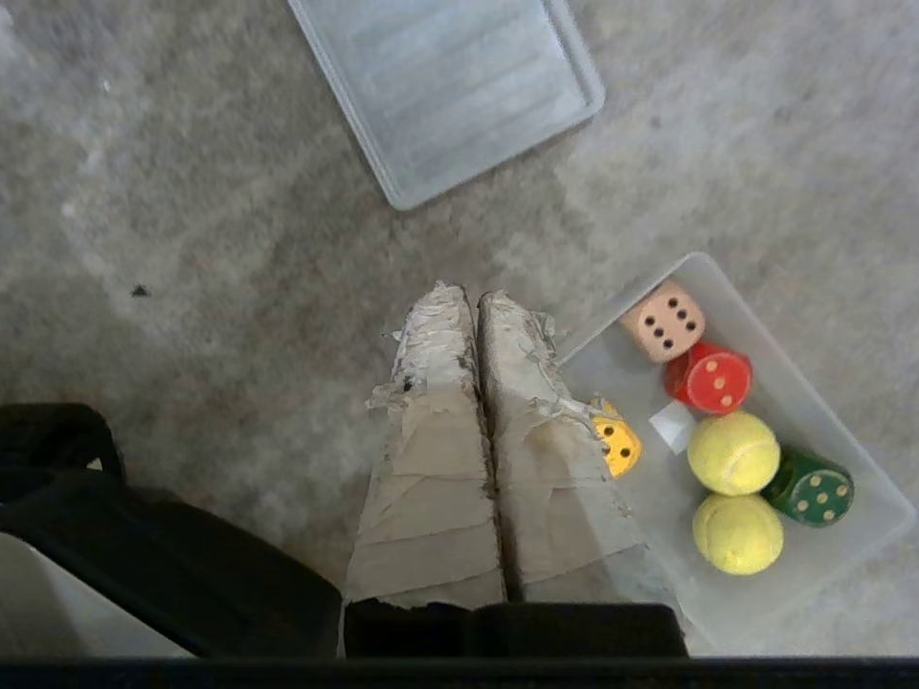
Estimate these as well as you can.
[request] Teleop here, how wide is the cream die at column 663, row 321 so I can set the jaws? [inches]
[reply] 2.0 in.
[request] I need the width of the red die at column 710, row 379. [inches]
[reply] 2.4 in.
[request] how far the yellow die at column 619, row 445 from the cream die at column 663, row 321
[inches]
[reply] 3.9 in.
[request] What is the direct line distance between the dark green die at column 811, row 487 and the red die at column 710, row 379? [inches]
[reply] 4.6 in.
